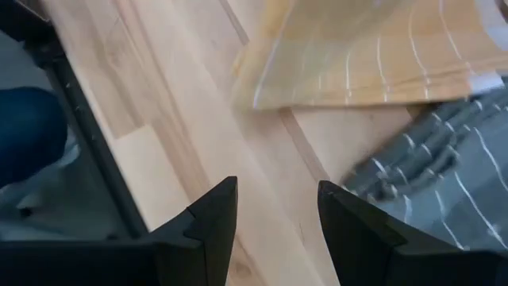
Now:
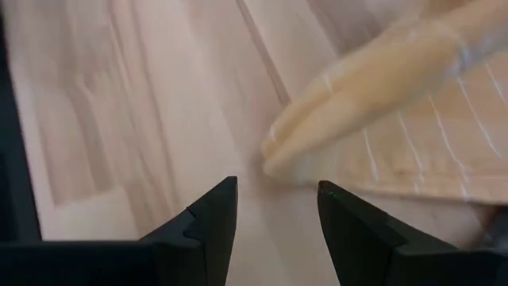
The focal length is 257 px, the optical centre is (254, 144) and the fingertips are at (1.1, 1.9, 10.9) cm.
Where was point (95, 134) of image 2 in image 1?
[126, 93]
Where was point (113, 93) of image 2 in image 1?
[130, 65]
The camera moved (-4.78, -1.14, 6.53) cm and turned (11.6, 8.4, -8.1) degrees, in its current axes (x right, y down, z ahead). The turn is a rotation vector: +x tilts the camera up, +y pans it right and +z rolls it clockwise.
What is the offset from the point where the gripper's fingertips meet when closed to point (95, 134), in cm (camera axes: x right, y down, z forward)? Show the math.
Same point in image 1: (126, 93)
Lens distortion: small
Corrected for the turn = (126, 93) rotated by (-11.6, -8.4, 8.1) degrees = (85, 122)
Parallax in y = 122 - 134 = -12 px
Pixels from centre = 122 - 144 = -22 px
Depth = (focal length · move down - pixels from centre · move ahead) / parallax = (257 · (-1.14) - (-22) · 6.53) / (-12) = (-292.98 - (-143.66)) / (-12) = -149.32 / (-12) = 12.4 cm
Right of the camera = (x - centre x) · depth / focal length = (95 - 254) · 12.4 / 257 = -7.7 cm
Down from the camera = (y - centre y) · depth / focal length = (134 - 144) · 12.4 / 257 = -0.5 cm
Offset = (right, down, depth) - fingertips = (-7.7, -0.5, 12.4) - (1.1, 1.9, 10.9) = (-8.8, -2.4, 1.5) cm
Would the fingertips close on that exact spot? no
